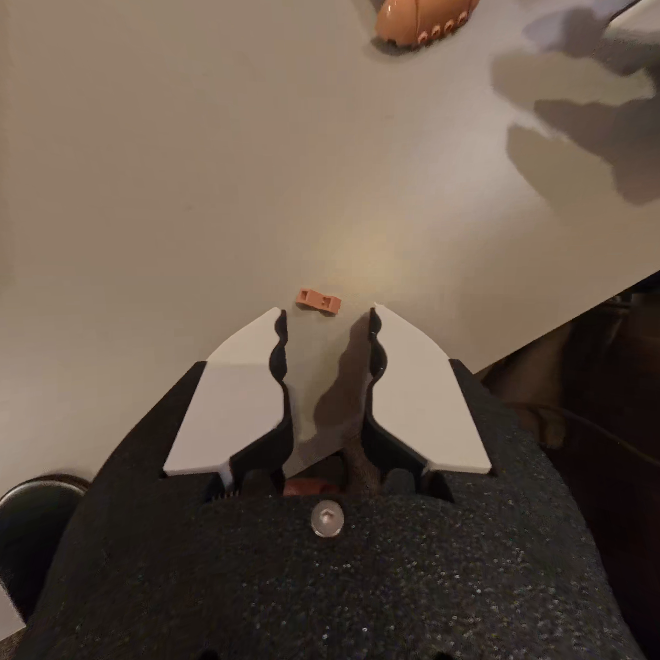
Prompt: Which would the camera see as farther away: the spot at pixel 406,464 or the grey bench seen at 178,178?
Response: the grey bench seen at 178,178

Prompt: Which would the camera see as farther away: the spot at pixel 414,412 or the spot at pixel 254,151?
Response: the spot at pixel 254,151

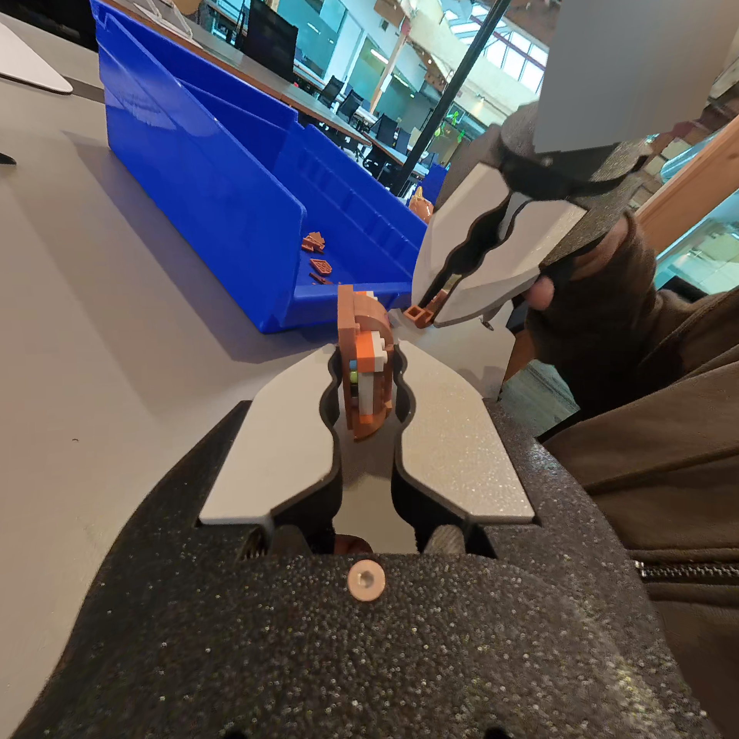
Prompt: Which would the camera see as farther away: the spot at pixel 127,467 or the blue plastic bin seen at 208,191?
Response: the blue plastic bin seen at 208,191

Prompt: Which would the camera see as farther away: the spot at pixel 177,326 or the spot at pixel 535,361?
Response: the spot at pixel 535,361

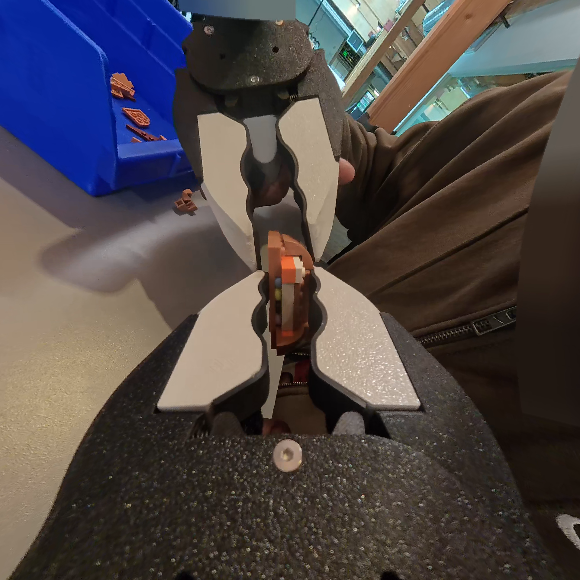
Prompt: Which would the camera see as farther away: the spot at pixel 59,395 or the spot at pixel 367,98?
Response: the spot at pixel 367,98

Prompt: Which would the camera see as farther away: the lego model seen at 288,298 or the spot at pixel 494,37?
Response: the spot at pixel 494,37

